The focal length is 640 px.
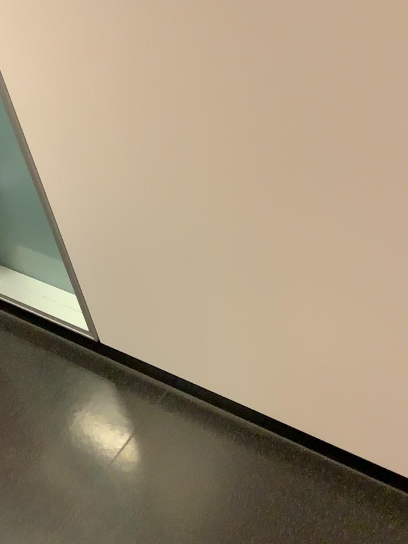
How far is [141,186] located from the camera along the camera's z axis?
3.50 feet

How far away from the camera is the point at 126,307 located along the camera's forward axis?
4.43 feet

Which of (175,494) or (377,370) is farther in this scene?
(175,494)

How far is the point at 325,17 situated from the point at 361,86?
0.28ft

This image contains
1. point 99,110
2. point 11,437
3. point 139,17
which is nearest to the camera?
point 139,17

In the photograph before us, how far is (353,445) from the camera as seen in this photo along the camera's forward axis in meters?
1.22

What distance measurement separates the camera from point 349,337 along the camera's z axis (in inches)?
40.3

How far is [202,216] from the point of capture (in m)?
1.03

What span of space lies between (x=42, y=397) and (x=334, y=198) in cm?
98

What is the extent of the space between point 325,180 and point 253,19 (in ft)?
0.72

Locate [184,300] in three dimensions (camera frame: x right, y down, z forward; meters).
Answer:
(-0.04, 0.06, 1.22)

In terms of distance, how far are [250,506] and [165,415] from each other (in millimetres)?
293

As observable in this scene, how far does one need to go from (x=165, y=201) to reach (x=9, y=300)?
0.86 meters

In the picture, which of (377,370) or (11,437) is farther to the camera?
(11,437)

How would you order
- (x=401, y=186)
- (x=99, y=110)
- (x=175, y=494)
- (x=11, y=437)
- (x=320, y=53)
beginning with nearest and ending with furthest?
(x=320, y=53) < (x=401, y=186) < (x=99, y=110) < (x=175, y=494) < (x=11, y=437)

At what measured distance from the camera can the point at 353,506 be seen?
124 cm

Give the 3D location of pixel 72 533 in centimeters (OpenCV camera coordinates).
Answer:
(-27, 53, 126)

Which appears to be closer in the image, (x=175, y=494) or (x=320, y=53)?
(x=320, y=53)

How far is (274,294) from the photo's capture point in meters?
1.06

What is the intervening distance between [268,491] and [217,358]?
291 millimetres

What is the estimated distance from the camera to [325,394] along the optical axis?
3.80ft

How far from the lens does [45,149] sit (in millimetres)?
1145

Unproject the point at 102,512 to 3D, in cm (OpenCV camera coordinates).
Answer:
(-21, 50, 129)
